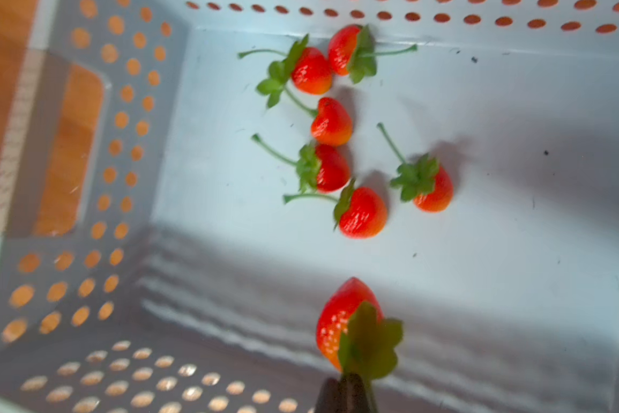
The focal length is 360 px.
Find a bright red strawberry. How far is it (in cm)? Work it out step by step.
Position in the image: (313, 76)
Endpoints: (295, 64), (332, 79)
Apparent size = sqrt((332 - 295)^2 + (79 - 64)^2) = 40 px
Real size: about 2.2 cm
Distance from the camera = focal length * real size / apparent size = 360 * 2.2 / 40 = 19.8 cm
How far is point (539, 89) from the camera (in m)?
0.190
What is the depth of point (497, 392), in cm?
18.1
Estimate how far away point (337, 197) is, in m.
0.209
